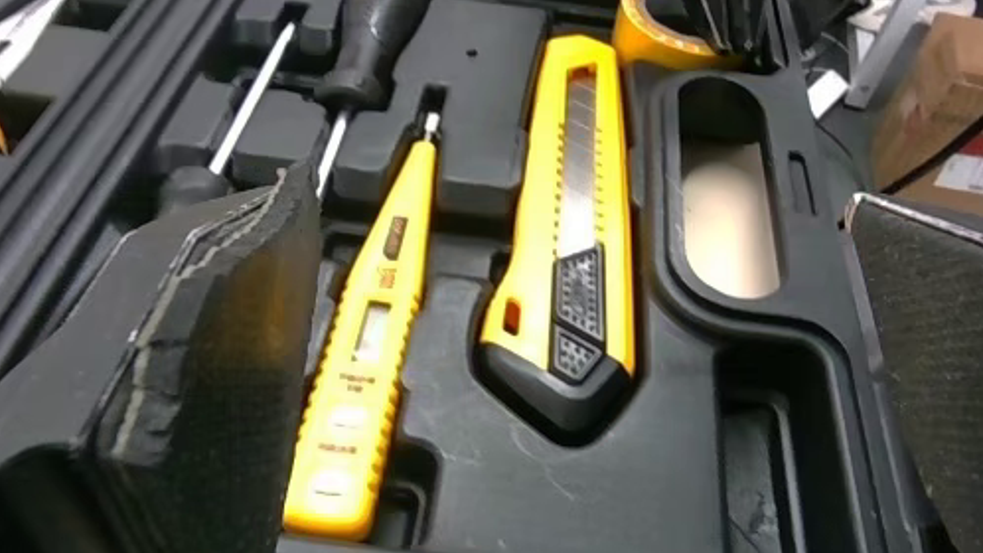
(1) Can I get the width of the yellow tester pen at (350, 417)? Use cm.
Solution: 1.8 centimetres.
(2) How much is the distance from the yellow utility knife at (557, 338) to the yellow tester pen at (350, 417)? Use cm.
Solution: 4.9 centimetres.
